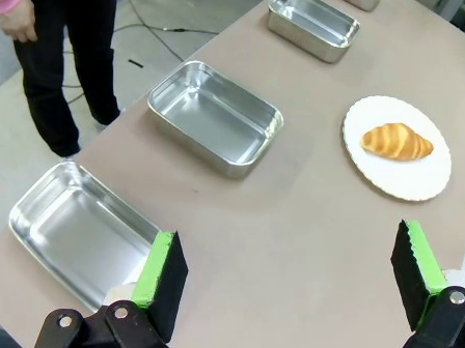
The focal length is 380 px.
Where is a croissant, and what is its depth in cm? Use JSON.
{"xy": [392, 141], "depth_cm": 61.1}
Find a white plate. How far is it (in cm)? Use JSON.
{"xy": [411, 180], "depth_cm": 61.3}
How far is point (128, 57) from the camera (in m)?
1.812
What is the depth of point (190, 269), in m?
0.457
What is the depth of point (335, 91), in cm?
70.5
